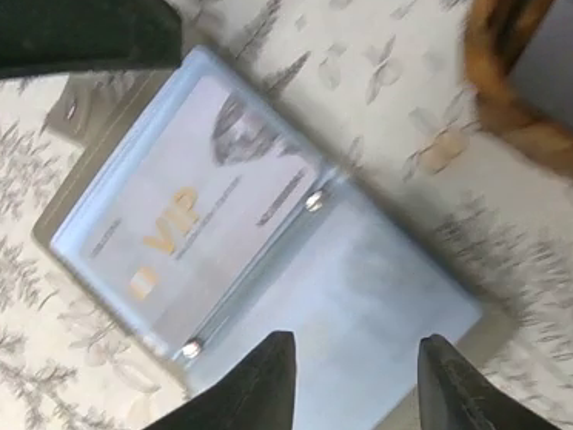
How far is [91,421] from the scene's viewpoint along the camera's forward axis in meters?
0.271

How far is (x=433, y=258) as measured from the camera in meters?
0.222

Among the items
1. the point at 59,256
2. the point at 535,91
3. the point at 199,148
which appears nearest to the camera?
the point at 535,91

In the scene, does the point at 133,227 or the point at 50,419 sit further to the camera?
the point at 50,419

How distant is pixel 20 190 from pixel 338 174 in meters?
0.130

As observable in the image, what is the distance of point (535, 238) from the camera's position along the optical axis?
211 mm

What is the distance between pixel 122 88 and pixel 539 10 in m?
0.150

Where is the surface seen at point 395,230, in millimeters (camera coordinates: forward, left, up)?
(222, -37, -5)

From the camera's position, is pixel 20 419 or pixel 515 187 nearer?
pixel 515 187

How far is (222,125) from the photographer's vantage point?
0.799 ft

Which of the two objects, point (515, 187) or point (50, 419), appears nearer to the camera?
point (515, 187)

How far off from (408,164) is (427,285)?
0.042m

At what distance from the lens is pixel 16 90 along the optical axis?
27.5cm

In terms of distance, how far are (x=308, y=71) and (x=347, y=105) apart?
0.72 inches

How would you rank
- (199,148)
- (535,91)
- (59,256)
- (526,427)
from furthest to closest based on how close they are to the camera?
(59,256) → (199,148) → (535,91) → (526,427)

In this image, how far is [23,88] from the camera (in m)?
0.274

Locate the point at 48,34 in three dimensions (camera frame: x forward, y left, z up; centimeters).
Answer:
(17.3, 5.7, 4.3)

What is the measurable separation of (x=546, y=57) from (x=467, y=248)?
0.216 feet

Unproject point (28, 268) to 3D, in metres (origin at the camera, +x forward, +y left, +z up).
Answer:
(0.277, 0.102, -0.022)

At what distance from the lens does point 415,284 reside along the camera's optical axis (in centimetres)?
21.9

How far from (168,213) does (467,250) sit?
10.9 cm

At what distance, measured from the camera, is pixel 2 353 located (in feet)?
0.930

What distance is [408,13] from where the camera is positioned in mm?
223
